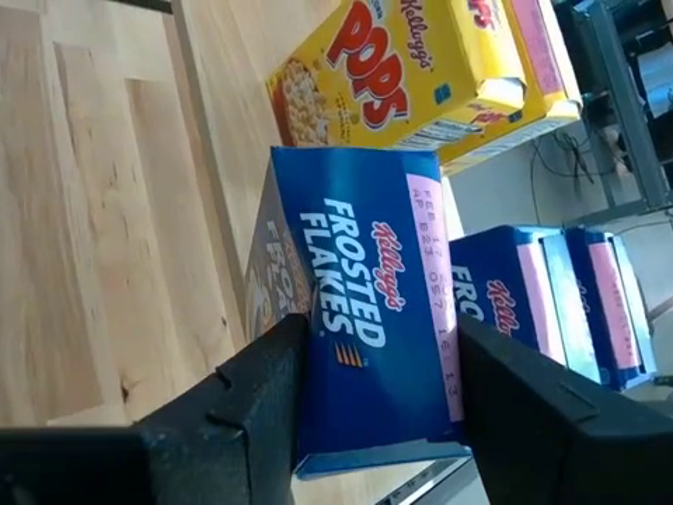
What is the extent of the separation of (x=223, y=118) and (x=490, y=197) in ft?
7.542

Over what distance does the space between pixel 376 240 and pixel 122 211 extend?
0.985 feet

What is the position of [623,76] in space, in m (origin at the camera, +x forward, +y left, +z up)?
(2.596, -1.660, 1.019)

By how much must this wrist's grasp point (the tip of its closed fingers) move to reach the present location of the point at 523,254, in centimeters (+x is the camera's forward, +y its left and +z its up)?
(5.4, -5.6, 1.8)

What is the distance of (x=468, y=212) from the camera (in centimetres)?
220.8

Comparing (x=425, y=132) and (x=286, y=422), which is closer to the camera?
(x=286, y=422)

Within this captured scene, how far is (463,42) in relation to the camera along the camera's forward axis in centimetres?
17.3

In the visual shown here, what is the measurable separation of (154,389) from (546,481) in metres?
0.318

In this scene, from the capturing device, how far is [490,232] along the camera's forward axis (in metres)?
0.170

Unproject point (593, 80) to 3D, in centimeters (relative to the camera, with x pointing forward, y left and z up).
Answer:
(250.7, -143.6, 95.8)

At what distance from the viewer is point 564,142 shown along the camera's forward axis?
3.152 m

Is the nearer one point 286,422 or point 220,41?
point 286,422

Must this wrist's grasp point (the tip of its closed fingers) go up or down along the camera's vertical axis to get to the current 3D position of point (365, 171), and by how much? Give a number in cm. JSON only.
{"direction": "up", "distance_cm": 3.7}

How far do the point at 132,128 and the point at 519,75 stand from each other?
0.984 ft

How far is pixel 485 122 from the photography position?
0.658 ft

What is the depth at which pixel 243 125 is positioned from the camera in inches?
9.80

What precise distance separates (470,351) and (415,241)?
26 millimetres

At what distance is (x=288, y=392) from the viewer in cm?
8.2

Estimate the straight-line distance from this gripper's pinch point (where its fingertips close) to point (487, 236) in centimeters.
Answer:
8.0

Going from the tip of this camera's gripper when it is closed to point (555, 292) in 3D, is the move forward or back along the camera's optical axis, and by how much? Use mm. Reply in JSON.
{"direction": "forward", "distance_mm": 57}

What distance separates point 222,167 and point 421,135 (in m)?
0.103

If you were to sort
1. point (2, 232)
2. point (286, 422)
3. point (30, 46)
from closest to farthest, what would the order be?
point (286, 422)
point (2, 232)
point (30, 46)

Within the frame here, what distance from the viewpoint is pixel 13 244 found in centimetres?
29.5

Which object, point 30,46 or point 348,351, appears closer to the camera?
point 348,351

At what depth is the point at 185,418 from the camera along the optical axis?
0.060 metres

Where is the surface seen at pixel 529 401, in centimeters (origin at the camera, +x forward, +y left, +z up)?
(6.7, -2.9, -2.2)

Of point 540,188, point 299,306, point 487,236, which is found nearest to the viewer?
point 299,306
